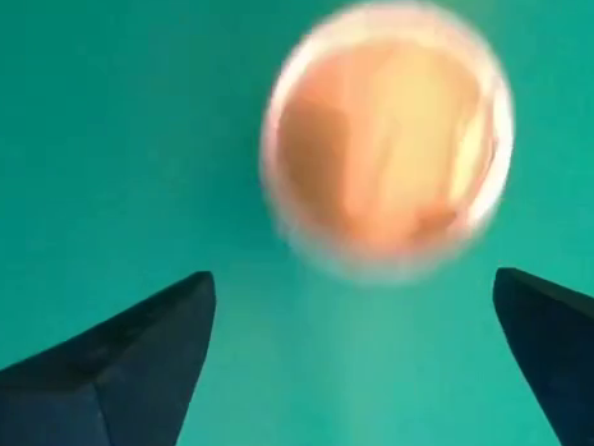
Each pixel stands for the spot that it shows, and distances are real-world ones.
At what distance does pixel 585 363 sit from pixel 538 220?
14.8cm

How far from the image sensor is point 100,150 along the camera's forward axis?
0.617 ft

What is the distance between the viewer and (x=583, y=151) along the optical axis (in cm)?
20.0

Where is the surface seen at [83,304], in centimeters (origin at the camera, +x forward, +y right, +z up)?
(19.6, -9.9, -3.8)

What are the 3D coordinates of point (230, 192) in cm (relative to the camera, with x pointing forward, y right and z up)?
(19.3, -3.0, 1.4)

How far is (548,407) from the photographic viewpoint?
85mm

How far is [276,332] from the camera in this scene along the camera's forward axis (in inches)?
7.96

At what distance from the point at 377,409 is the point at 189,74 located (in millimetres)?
185

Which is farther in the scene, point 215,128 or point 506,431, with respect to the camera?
point 506,431

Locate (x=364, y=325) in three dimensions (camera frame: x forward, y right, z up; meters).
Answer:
(0.204, 0.034, -0.050)

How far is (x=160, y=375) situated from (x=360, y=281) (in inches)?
5.38

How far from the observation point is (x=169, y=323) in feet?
0.262

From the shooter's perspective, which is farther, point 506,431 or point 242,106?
point 506,431

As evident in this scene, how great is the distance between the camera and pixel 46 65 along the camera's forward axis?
0.183m

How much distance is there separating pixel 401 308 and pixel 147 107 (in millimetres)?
152

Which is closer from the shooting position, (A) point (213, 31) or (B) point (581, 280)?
(A) point (213, 31)

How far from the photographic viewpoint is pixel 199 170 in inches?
7.54

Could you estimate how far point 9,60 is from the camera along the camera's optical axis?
182mm

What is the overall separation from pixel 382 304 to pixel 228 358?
0.262 feet

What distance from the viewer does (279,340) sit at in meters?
0.203

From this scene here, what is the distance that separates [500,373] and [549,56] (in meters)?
0.160
